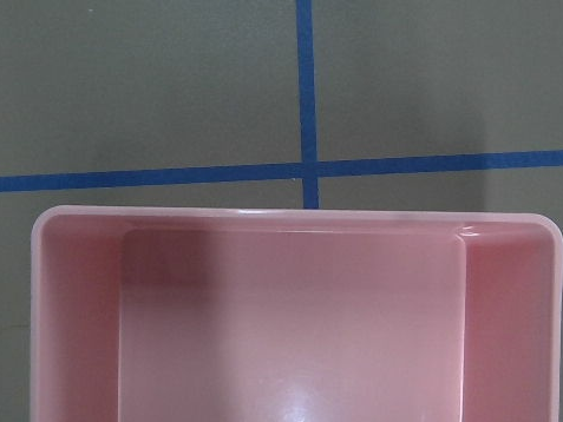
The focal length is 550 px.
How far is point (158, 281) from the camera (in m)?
0.349
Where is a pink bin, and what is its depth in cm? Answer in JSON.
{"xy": [241, 364], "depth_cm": 34.9}
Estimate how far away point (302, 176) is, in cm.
34.9
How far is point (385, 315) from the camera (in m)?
0.346
